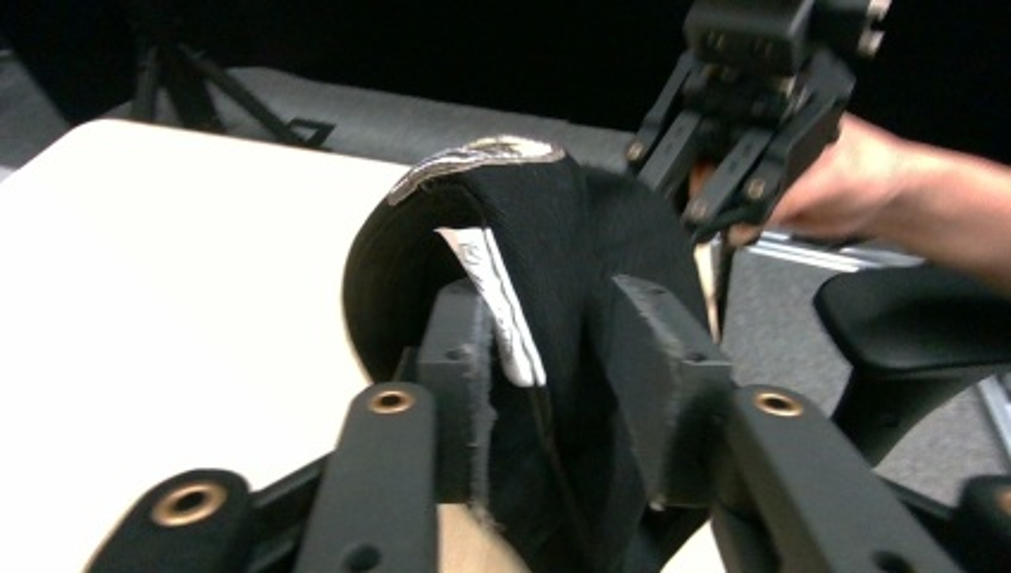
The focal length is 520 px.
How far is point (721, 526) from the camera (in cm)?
7.3
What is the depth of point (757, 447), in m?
0.063
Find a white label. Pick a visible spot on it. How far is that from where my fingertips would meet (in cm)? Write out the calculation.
Where the fingertips would meet: pixel (549, 321), depth ~ 11.4 cm
White label: pixel (473, 242), depth ~ 10.5 cm
Ahead = object depth - fingertip depth = 10.5 - 11.4 = -0.9 cm
Right of the fingertips ~ -1.6 cm
Down from the fingertips ~ -1.6 cm
Straight-line distance = sqrt(ahead**2 + right**2 + down**2) = sqrt((-0.9)**2 + (-1.6)**2 + (-1.6)**2) = 2.4 cm
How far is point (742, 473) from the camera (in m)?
0.066
